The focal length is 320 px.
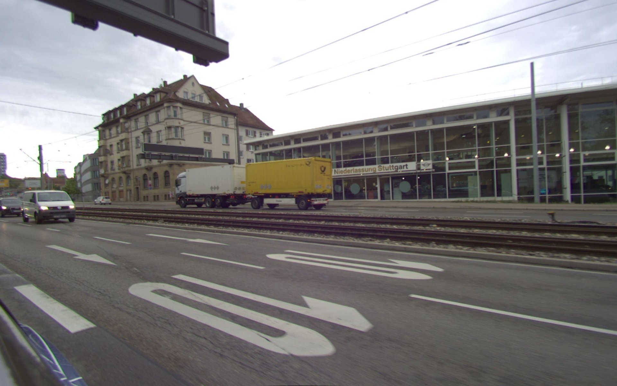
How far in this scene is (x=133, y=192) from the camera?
6066cm

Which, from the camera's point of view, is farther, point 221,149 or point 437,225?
point 221,149

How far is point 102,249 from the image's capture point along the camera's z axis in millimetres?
9607

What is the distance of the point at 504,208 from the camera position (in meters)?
22.5

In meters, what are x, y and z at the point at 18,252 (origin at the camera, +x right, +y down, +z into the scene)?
(-8.36, 1.71, 9.39)

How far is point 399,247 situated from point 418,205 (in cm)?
2032

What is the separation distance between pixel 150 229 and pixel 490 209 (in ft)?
70.3

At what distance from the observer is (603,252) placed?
741cm

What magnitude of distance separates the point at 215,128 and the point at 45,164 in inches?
1028

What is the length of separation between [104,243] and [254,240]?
5067 mm

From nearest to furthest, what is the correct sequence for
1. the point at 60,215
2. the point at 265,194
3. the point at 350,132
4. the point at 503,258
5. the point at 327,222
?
the point at 503,258 < the point at 327,222 < the point at 60,215 < the point at 265,194 < the point at 350,132

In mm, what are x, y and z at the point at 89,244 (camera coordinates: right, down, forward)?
(-7105, 1697, 10652)

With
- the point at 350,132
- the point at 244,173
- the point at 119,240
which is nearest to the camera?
the point at 119,240

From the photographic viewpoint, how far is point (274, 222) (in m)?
16.7

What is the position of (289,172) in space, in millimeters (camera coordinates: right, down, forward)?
(-1132, -1493, 25354)

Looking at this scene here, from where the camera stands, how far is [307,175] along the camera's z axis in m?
24.3

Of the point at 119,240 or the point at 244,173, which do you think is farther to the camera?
the point at 244,173

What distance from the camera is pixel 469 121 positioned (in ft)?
94.9

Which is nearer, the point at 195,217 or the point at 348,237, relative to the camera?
the point at 348,237

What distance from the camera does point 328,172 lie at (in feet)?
78.1

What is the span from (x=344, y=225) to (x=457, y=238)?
209 inches

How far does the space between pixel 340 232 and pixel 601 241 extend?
7.23 m

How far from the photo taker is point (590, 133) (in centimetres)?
7856
